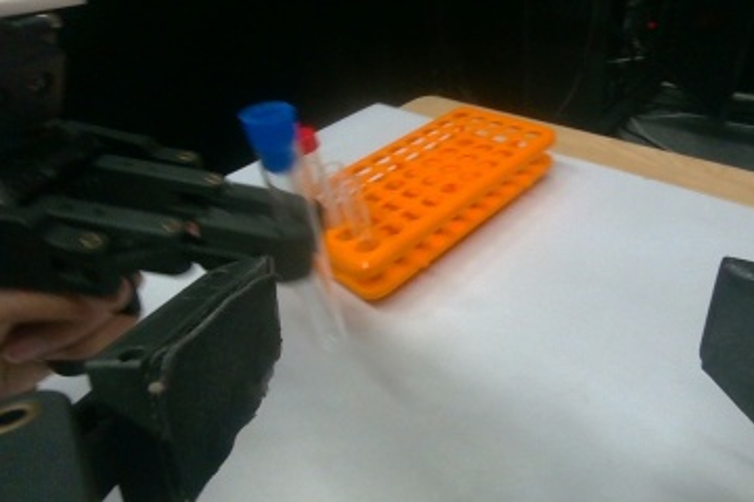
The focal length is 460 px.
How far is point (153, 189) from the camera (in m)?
0.178
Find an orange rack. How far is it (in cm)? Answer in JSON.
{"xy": [445, 176], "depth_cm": 38.2}
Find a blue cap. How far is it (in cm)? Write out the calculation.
Location: (267, 118)
Endpoints: (263, 103), (288, 167)
Size in pixels = √((288 − 263)² + (167 − 103)²) = 69 px
Actual size ≈ 2.3 cm
Distance = focal length × actual size ÷ size in pixels = 460 × 2.3 ÷ 69 = 15.3 cm
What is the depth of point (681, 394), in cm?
25.6
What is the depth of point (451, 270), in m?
0.362
